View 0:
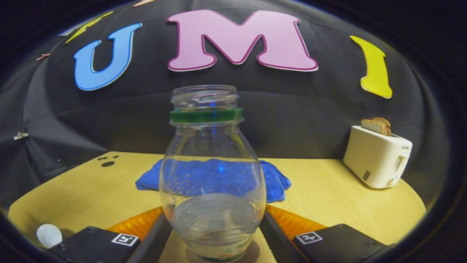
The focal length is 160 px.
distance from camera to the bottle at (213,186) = 8.0 centimeters
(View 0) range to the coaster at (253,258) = 14.0 centimeters
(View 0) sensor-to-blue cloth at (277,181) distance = 32.9 centimeters
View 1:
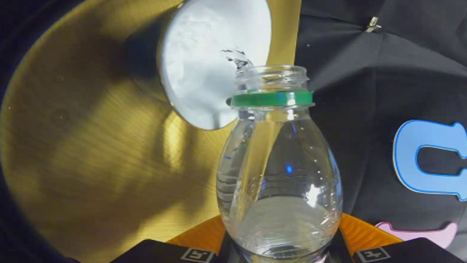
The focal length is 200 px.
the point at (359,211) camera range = 42.1 centimeters
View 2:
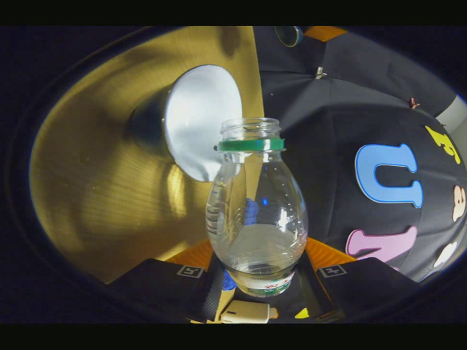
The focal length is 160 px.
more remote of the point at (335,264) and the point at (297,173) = The point at (297,173)
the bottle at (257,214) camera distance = 8.0 centimeters
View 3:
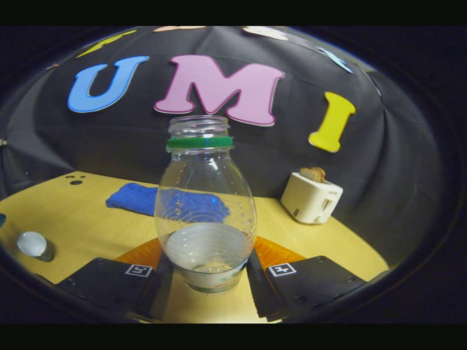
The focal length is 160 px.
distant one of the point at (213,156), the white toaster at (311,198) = The white toaster at (311,198)
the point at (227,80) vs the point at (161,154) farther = The point at (161,154)
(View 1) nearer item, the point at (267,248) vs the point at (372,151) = The point at (267,248)
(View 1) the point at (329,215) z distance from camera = 8.0 centimeters
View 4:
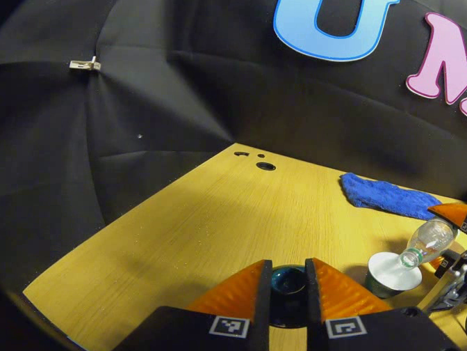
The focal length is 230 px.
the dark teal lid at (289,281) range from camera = 12.3 centimeters
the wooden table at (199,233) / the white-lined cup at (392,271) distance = 26.0 centimeters
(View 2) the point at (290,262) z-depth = 8.4 centimeters
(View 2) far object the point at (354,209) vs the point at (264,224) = The point at (354,209)
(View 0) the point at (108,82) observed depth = 43.2 centimeters
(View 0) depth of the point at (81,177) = 33.3 centimeters
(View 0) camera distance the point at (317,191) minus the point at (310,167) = -13.0 centimeters
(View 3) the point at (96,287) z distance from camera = 3.3 centimeters
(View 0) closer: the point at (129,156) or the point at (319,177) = The point at (319,177)
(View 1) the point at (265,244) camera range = 8.2 centimeters
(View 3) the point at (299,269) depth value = 7.2 centimeters
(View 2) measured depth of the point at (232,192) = 8.4 centimeters
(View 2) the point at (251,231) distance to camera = 8.2 centimeters
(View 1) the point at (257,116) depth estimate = 8.3 centimeters
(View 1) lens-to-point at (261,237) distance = 8.3 centimeters
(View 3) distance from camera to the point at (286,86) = 48.8 centimeters
